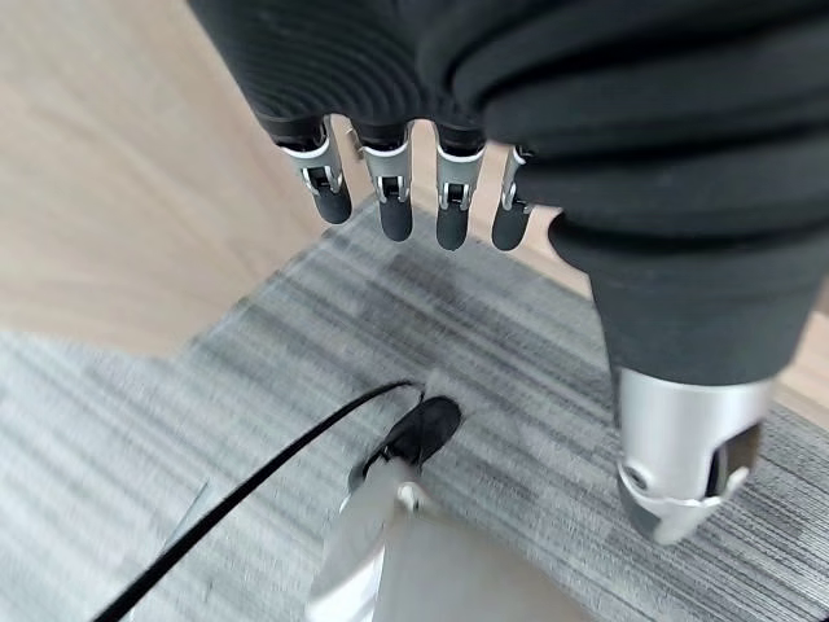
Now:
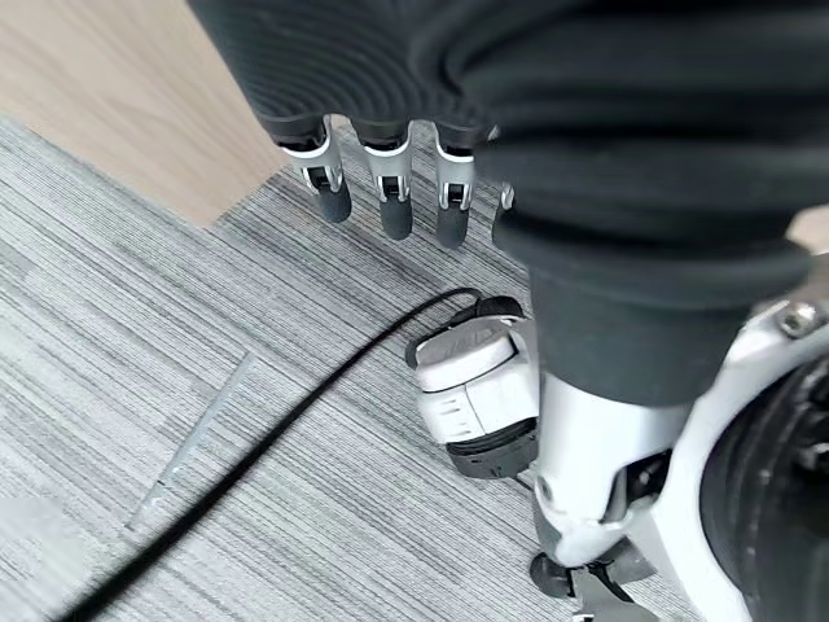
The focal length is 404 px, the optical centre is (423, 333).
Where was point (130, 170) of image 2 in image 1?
[75, 329]
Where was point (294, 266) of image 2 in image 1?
[261, 386]
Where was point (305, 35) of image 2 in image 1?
on the gripper
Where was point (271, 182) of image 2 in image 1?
[239, 302]
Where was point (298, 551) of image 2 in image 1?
out of view
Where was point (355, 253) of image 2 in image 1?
[321, 371]
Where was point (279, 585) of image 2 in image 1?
out of view
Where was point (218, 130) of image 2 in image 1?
[168, 278]
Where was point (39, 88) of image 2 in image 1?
out of view
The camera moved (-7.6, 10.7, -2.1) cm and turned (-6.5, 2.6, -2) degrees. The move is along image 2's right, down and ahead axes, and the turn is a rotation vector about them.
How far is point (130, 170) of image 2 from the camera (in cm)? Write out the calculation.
In image 1: (75, 329)
Lens distortion: small
Without the rotation = (75, 329) rotated by (6.5, -2.6, 2) degrees = (39, 269)
Disparity in y = 269 - 170 = 99 px
Pixels from centre = 269 - 333 = -64 px
Depth = (focal length * move down - pixels from centre * move ahead) / disparity = (404 * 10.7 - (-64) * (-2.1)) / 99 = (4322.8 - 134.4) / 99 = 4188.4 / 99 = 42.3 cm
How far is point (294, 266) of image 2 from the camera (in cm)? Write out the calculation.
In image 1: (261, 386)
Lens distortion: small
Without the rotation = (261, 386) rotated by (6.5, -2.6, 2) degrees = (240, 334)
Disparity in y = 334 - 266 = 68 px
Pixels from centre = 334 - 333 = 1 px
Depth = (focal length * move down - pixels from centre * move ahead) / disparity = (404 * 10.7 - 1 * (-2.1)) / 68 = (4322.8 - (-2.1)) / 68 = 4324.9 / 68 = 63.6 cm
